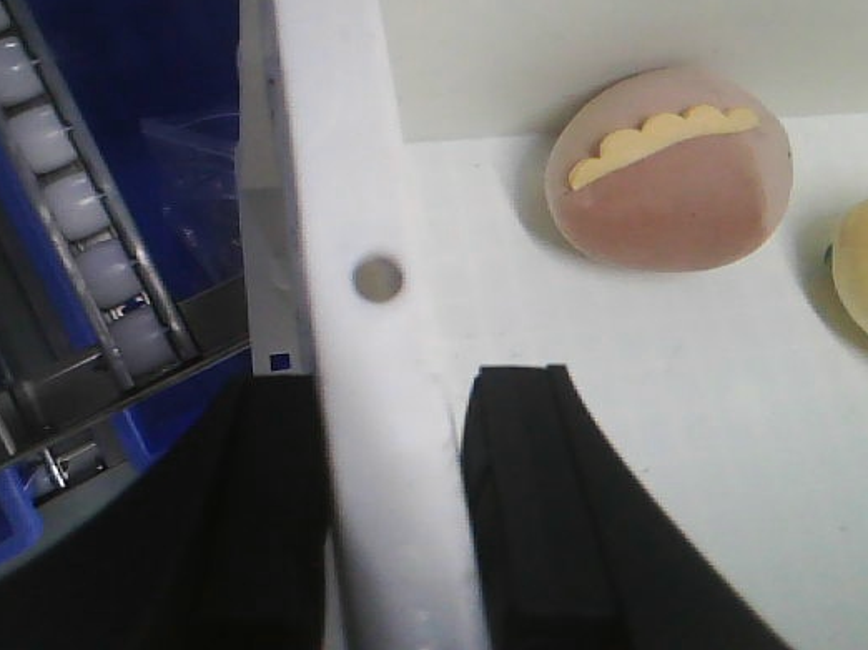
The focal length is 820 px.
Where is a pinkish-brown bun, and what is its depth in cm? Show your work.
Position in the image: (699, 201)
Edges: (546, 169), (790, 169)
Size in pixels = 790 - 546 = 244 px
Real size ≈ 9.0 cm
Distance = focal length × real size / size in pixels = 820 × 9.0 / 244 = 30.2 cm
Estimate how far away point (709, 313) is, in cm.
33.5
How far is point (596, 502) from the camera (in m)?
0.08
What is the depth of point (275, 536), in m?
0.08
